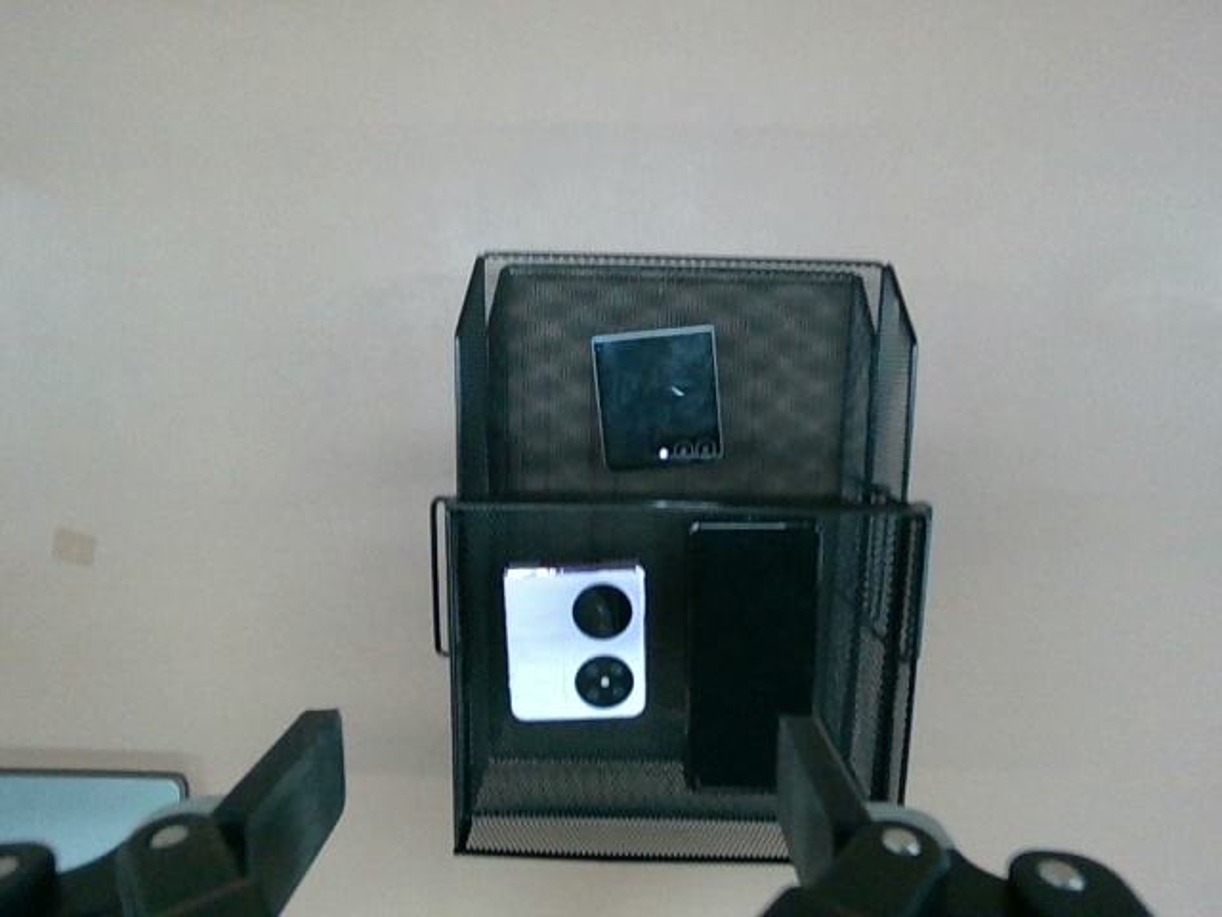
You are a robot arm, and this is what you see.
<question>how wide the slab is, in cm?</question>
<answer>7.0 cm</answer>
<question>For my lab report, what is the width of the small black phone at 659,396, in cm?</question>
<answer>7.0 cm</answer>
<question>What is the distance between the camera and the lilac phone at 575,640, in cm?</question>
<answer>39.5 cm</answer>
